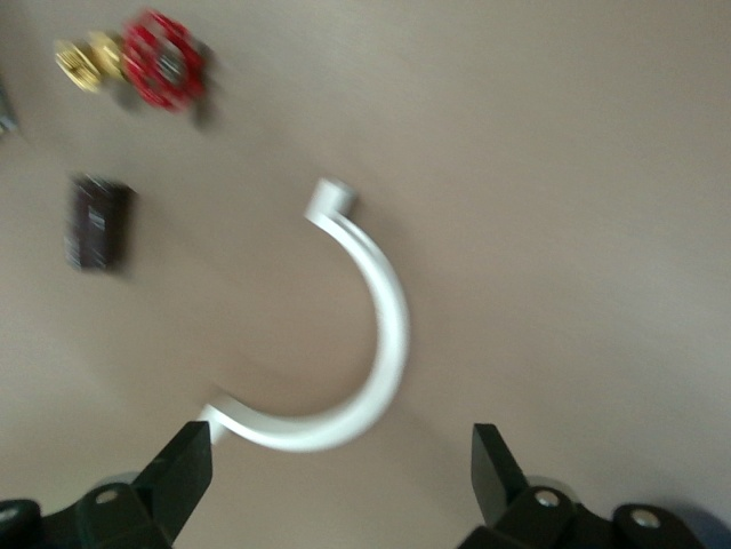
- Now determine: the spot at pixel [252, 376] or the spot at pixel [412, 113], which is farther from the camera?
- The spot at pixel [252, 376]
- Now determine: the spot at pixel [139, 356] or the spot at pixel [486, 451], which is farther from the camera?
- The spot at pixel [139, 356]
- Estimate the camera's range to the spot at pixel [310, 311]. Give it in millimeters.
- 295 millimeters
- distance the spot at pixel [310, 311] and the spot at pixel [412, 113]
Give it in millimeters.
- 139 millimeters
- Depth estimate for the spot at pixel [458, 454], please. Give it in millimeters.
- 291 millimeters
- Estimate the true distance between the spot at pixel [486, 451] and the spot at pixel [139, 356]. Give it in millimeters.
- 293 millimeters
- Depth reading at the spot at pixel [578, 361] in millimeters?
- 262 millimeters
